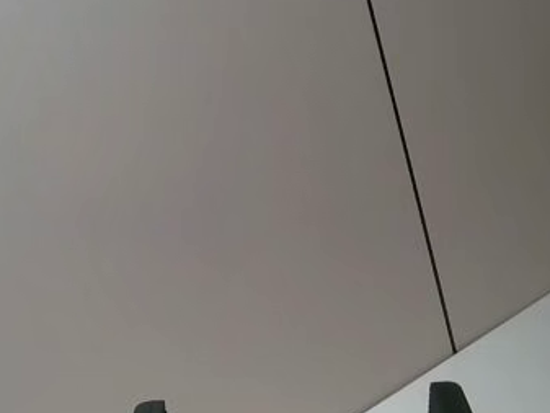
Query: Is the point at (394,77) more distant from the camera than 41 inches?
Result: no
Query: What's the depth to the point at (475,219)? No need to be exact.
Result: 24 inches
Query: Which sits in front relative to the camera, the point at (325,22) or the point at (116,113)?
Result: the point at (116,113)
Query: how far between the point at (475,219) and the point at (242,72)
No need to be exact.
Result: 11 inches
